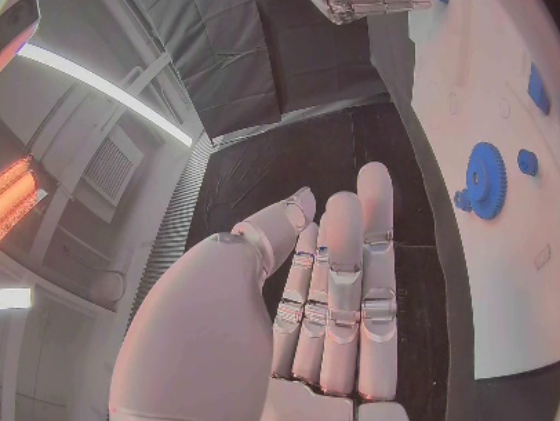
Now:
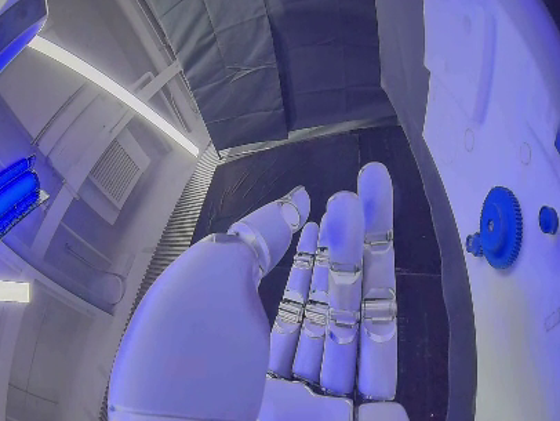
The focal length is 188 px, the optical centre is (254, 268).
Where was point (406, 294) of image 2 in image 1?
[403, 267]
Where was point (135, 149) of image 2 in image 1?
[128, 145]
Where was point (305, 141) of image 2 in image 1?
[298, 122]
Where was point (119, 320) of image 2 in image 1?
[122, 316]
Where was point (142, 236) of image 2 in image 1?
[140, 231]
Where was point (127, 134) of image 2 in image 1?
[119, 130]
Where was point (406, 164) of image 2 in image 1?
[399, 140]
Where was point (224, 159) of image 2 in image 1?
[217, 146]
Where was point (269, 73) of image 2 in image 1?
[259, 57]
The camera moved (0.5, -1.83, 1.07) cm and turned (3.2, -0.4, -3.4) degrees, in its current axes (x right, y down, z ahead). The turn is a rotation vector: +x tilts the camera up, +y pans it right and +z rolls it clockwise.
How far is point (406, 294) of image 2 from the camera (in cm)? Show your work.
In image 1: (403, 267)
Lens distortion: too large to triangulate
Depth ≈ 61.2 cm
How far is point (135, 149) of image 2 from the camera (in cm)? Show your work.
In image 1: (128, 145)
Lens distortion: too large to triangulate
Depth ≈ 161.7 cm
